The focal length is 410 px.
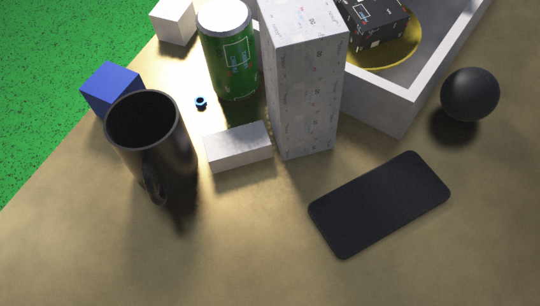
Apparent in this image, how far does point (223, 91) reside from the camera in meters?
0.548

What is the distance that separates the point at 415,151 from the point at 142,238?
0.339m

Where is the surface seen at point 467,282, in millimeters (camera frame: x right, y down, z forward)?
(201, 132, 423)

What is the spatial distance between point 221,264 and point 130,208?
13.2cm

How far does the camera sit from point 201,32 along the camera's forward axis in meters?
0.473

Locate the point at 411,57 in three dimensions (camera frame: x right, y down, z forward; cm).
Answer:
(20.0, -13.5, 58.4)

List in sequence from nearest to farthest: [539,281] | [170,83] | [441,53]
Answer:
[539,281] → [441,53] → [170,83]

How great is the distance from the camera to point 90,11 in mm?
2110

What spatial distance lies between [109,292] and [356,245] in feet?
0.877

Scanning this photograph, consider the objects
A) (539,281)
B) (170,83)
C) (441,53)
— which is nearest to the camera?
(539,281)

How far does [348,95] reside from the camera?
1.683 feet

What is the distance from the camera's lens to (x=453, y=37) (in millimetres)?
502

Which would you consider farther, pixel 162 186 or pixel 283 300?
pixel 162 186

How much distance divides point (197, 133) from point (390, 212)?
259 mm

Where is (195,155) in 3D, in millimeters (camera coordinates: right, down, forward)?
(-91, 3, 501)

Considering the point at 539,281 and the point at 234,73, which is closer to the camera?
the point at 539,281

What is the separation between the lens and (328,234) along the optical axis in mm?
449

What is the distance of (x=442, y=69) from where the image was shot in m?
0.529

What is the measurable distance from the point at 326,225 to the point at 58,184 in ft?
1.090

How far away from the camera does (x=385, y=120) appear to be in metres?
0.505

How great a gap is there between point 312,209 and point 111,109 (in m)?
0.245

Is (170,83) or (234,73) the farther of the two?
(170,83)

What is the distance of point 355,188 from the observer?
47.7cm
